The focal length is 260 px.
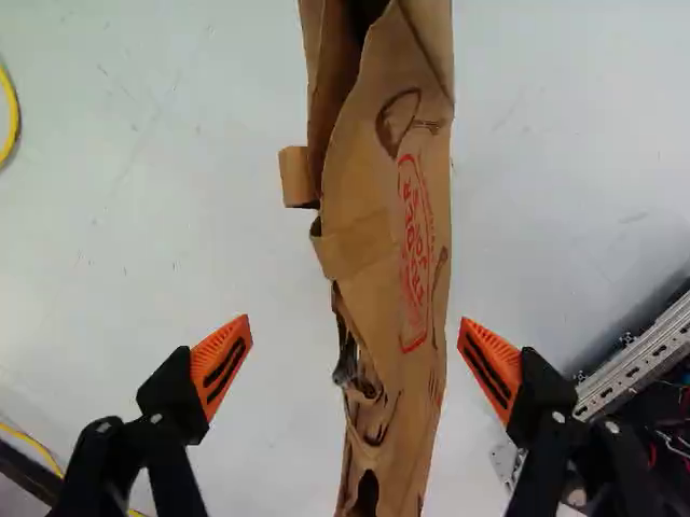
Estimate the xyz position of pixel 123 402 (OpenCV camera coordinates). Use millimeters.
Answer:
(-540, 309, 585)

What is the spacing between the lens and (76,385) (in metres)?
0.575

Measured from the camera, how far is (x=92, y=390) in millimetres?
577

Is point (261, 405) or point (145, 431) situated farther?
point (261, 405)

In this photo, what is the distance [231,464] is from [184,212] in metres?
0.625

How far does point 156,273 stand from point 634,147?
78.1 cm

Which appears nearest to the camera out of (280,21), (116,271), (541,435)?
(541,435)

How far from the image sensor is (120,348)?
20.77 inches

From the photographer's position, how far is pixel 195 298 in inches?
18.69

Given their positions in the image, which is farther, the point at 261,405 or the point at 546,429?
the point at 261,405

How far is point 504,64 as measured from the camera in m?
0.327

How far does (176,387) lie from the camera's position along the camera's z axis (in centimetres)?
11.3

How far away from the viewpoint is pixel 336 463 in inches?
24.02

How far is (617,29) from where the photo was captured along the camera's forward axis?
30.5cm

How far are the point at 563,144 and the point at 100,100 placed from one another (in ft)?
2.197

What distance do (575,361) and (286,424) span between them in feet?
1.979

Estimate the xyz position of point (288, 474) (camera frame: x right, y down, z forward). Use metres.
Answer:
(-0.170, 0.513, 0.638)
